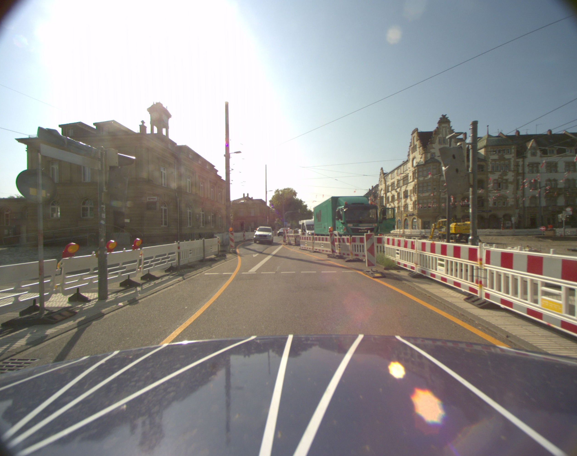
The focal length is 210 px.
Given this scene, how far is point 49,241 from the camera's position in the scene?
1892cm

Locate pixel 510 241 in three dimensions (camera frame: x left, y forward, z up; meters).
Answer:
(-28.35, 26.19, -1.76)

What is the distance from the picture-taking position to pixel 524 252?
1422cm

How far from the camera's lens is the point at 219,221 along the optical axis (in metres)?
35.1

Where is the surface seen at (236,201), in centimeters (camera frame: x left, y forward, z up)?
(1736, 6984, 886)

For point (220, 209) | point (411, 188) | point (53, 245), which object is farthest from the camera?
point (411, 188)

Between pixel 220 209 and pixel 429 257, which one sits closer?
pixel 429 257

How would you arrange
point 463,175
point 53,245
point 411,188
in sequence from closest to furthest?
point 53,245
point 463,175
point 411,188

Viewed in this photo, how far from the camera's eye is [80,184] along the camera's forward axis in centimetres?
2008

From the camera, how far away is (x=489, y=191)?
41.7 meters

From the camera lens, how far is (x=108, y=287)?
5.42m

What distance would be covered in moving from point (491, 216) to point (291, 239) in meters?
48.9

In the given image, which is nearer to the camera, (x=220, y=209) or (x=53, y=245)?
(x=53, y=245)

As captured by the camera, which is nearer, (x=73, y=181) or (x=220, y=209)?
(x=73, y=181)

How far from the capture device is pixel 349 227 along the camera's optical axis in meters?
11.9

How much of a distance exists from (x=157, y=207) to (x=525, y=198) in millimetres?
66349

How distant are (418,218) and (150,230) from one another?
167 feet

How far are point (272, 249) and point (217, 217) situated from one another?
20891mm

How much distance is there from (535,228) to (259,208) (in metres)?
61.1

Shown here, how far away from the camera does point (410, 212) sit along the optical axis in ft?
168

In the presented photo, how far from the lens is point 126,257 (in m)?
5.77

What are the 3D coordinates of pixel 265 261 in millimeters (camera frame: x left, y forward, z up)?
(1223, 10904, -1750)

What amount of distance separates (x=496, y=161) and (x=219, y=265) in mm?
57306
